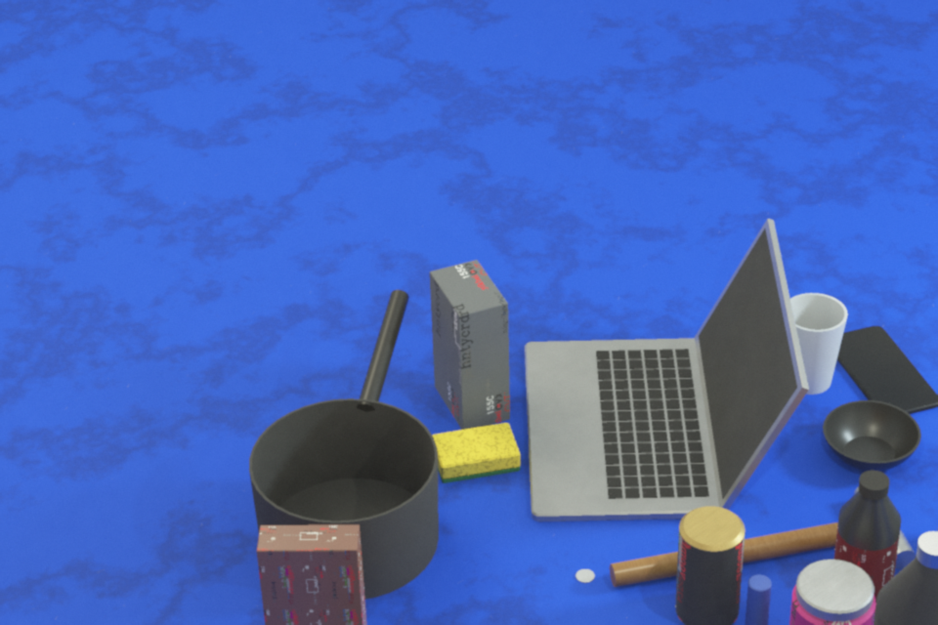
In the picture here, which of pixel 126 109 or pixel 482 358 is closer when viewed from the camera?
pixel 482 358

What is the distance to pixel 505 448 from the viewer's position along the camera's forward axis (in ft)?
7.834

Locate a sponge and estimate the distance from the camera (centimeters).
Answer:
(477, 452), 238.4 centimeters

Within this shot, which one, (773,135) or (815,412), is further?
(773,135)

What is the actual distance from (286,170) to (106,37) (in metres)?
0.481

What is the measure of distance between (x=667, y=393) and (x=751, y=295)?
15.4cm

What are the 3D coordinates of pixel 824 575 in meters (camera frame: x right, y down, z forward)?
(0.350, 0.259, 2.091)

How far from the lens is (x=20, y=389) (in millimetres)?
2536

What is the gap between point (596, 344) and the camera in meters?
2.559

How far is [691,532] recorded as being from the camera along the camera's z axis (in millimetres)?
2131

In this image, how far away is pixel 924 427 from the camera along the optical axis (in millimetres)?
2439

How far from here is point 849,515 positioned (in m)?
2.139

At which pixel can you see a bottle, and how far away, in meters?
(870,529), 2.127 meters

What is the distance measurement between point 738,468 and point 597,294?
16.66 inches

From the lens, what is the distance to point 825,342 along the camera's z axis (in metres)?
2.435

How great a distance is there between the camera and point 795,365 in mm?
2247

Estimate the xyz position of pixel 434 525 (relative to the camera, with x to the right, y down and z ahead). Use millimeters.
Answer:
(-37, 228, 2267)

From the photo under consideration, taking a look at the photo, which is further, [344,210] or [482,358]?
[344,210]

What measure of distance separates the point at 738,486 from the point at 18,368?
888mm
